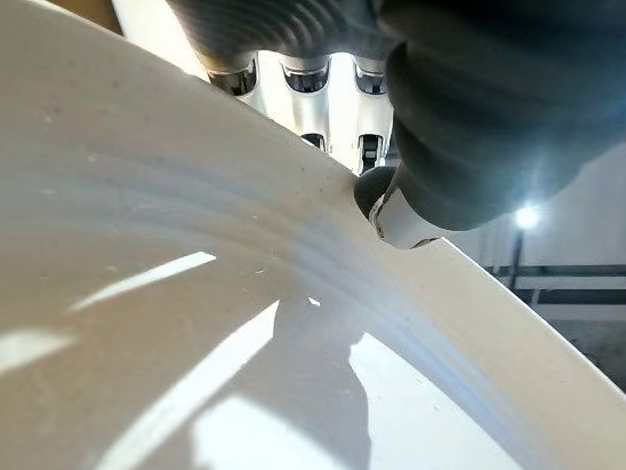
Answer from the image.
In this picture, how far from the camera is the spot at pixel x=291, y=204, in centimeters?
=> 13.5 centimeters
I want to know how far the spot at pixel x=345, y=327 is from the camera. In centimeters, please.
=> 14.2 centimeters
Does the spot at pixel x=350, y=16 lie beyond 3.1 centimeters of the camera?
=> yes
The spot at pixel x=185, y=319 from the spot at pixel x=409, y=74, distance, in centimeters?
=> 9.6 centimeters
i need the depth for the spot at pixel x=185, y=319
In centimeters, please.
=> 11.7 centimeters
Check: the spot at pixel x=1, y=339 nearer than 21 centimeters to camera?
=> yes
